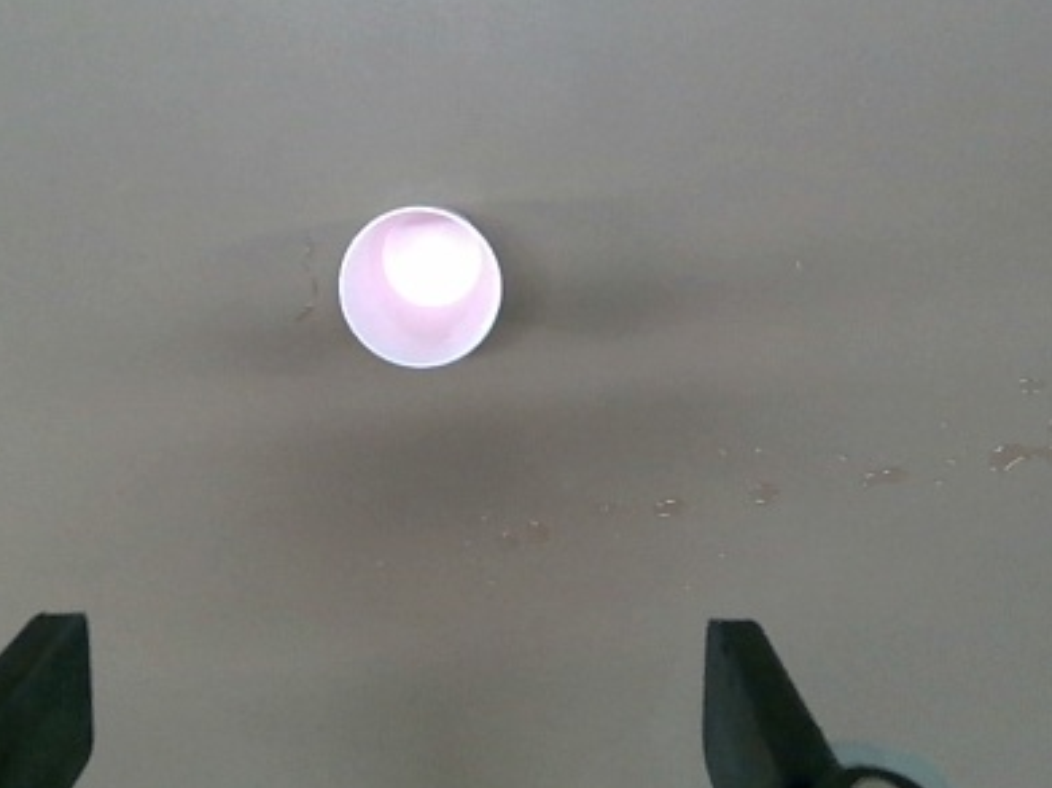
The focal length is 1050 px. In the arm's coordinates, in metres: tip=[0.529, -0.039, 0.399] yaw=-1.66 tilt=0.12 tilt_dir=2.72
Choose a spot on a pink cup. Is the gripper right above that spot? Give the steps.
Pink cup: pixel (421, 275)
Where the gripper would land: (479, 213)
Gap right in the image ~ -0.030 m
Gap up in the image ~ -0.032 m
Image right, in the arm's axes = (cos(yaw), sin(yaw)) = (cos(-1.66), sin(-1.66)) = (-0.089, -0.996)
Image up, in the arm's axes = (-sin(yaw), cos(yaw)) = (0.996, -0.089)
Move = gap right * image right + gap up * image up = -0.030 * (-0.089, -0.996) + (-0.032) * (0.996, -0.089) = (-0.029, 0.033) m
Target = tip + move = (0.529, -0.039) + (-0.029, 0.033) = (0.500, -0.006) m
Distance to move = sqrt((-0.029)**2 + 0.033**2) = 0.044 m
Lined up (within 0.02 m)? 0.044 >= 0.02, so no
